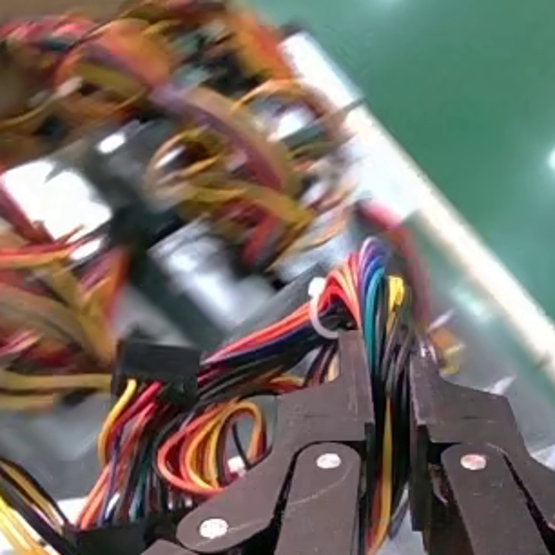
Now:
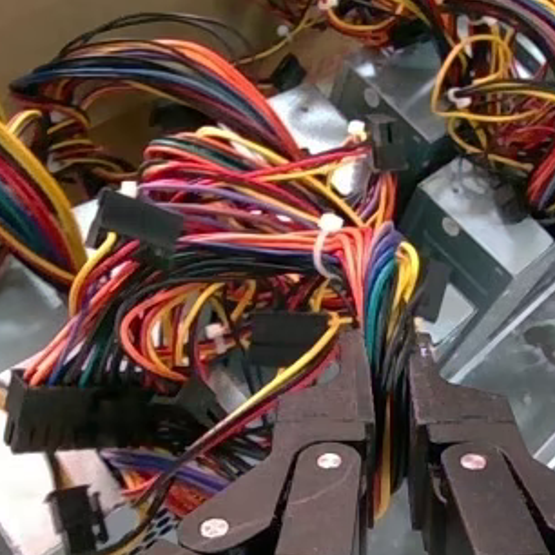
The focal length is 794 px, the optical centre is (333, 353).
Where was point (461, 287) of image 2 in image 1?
[189, 337]
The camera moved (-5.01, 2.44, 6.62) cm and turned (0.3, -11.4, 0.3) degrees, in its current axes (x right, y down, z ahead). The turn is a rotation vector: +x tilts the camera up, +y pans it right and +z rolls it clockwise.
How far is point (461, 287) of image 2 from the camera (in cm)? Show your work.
Same point in image 1: (189, 337)
Lens distortion: small
Corrected for the turn = (189, 337) rotated by (-0.3, 11.4, -0.3) degrees = (348, 342)
Disparity in x = 348 - 461 = -113 px
Pixels from centre = 348 - 333 = 15 px
Depth = (focal length * move right - pixels from centre * move ahead) / disparity = (794 * (-5.01) - 15 * 6.62) / (-113) = (-3977.94 - 99.3) / (-113) = -4077.24 / (-113) = 36.1 cm
